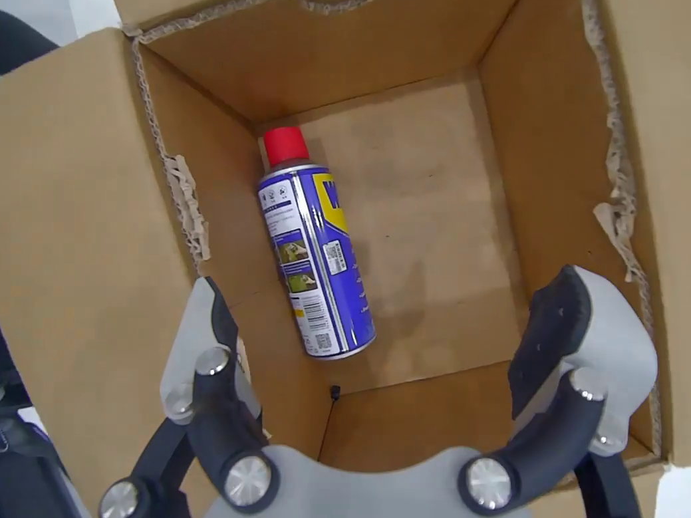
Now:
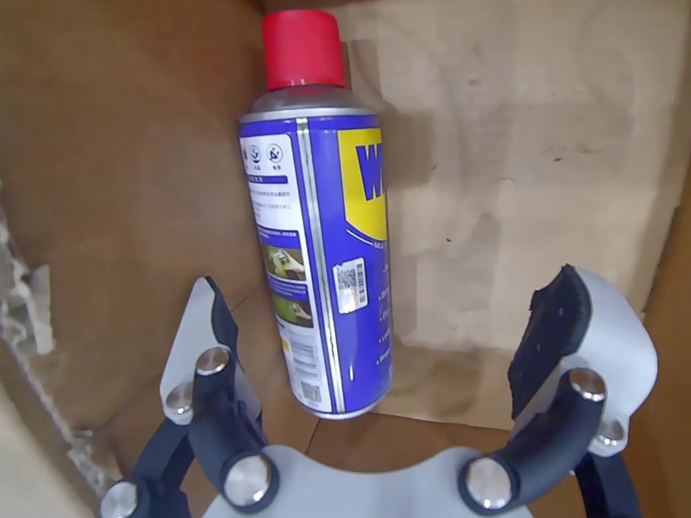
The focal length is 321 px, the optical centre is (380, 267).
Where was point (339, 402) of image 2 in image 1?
[343, 343]
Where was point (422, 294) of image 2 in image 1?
[380, 277]
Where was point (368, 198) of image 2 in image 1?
[334, 207]
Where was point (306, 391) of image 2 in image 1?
[319, 342]
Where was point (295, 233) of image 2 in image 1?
[298, 230]
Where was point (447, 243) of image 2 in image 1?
[384, 233]
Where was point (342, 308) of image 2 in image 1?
[332, 271]
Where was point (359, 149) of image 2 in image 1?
[324, 182]
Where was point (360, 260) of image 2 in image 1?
[337, 241]
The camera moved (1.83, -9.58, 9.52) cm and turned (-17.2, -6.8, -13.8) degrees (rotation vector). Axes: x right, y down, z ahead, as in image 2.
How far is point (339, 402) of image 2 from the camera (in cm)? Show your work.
Match in image 1: (343, 343)
Lens distortion: small
Without the rotation = (343, 343) rotated by (17.2, 6.8, 13.8) degrees = (376, 240)
Parallax in y = 240 - 402 = -162 px
Pixels from centre = 240 - 267 = -27 px
Depth = (focal length · move down - pixels from centre · move ahead) / parallax = (321 · (-9.58) - (-27) · 9.52) / (-162) = (-3075.18 - (-257.04)) / (-162) = -2818.14 / (-162) = 17.4 cm
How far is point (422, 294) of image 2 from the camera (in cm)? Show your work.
Match in image 1: (380, 277)
Lens distortion: small
Without the rotation = (380, 277) rotated by (17.2, 6.8, 13.8) degrees = (428, 184)
Parallax in y = 184 - 294 = -110 px
Pixels from centre = 184 - 267 = -83 px
Depth = (focal length · move down - pixels from centre · move ahead) / parallax = (321 · (-9.58) - (-83) · 9.52) / (-110) = (-3075.18 - (-790.16)) / (-110) = -2285.02 / (-110) = 20.8 cm
